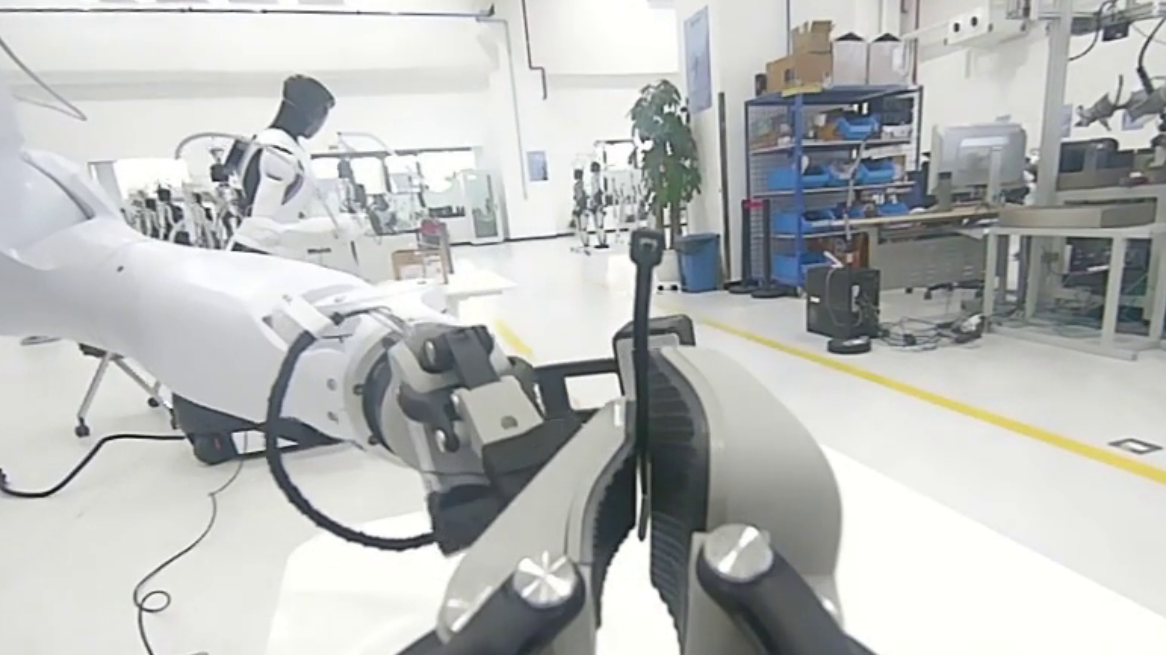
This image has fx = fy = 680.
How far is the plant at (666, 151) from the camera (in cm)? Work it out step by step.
Physical size ≈ 127.3 cm
Opposite edges: (656, 82), (679, 236)
Size in pixels = √((679 - 656)² + (236 - 82)²) = 156 px
Distance from the camera = focal length × physical size / size in pixels = 680 × 127.3 / 156 = 554.9 cm
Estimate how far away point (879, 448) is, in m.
2.446
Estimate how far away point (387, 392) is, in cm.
33.1
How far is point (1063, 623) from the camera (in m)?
0.466
